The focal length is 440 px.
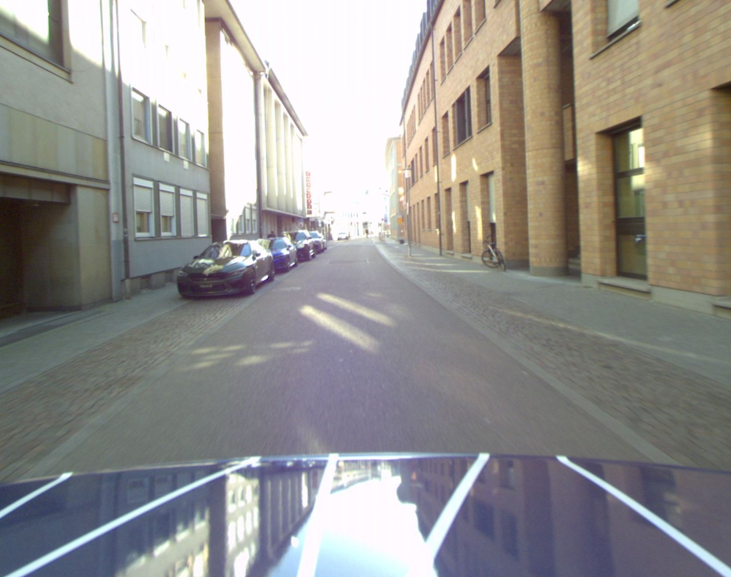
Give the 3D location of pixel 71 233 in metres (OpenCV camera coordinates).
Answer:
(-6.75, -1.20, 9.09)

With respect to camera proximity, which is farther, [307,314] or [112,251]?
[112,251]

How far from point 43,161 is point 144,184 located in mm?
3899

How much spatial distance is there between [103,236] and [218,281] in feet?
9.19

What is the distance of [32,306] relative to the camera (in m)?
8.75

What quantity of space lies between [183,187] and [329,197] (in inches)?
2374

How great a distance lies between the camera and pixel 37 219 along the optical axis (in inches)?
335

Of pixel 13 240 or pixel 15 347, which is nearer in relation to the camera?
pixel 15 347

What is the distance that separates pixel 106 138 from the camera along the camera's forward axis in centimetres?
952

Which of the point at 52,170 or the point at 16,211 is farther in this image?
the point at 16,211

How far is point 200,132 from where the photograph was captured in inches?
631

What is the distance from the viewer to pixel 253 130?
2481cm

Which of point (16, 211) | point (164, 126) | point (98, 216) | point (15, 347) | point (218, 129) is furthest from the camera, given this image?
point (218, 129)

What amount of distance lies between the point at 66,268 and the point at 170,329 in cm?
297

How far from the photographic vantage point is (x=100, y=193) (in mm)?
9433

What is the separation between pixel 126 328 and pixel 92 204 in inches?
124

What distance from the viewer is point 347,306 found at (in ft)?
30.9

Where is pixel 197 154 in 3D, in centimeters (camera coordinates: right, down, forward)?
(-678, -502, 1554)

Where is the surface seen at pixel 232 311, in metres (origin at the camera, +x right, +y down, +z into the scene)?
(-3.24, 0.48, 9.69)

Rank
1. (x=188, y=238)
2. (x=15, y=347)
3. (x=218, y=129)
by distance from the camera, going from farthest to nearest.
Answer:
(x=218, y=129) → (x=188, y=238) → (x=15, y=347)

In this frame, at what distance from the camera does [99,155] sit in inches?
366

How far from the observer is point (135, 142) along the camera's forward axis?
11.0 metres

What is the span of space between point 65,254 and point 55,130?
252 centimetres
